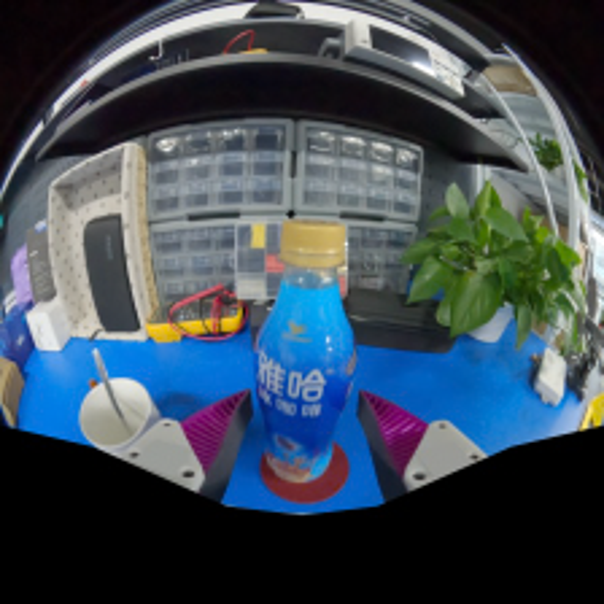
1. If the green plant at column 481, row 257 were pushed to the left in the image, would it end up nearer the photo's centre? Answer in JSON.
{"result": "yes"}
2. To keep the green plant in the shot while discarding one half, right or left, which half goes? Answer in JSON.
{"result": "left"}
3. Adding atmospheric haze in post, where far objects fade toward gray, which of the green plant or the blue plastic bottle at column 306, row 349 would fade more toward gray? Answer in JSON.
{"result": "the green plant"}
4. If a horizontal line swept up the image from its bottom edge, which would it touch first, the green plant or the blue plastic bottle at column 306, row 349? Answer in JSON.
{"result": "the blue plastic bottle"}
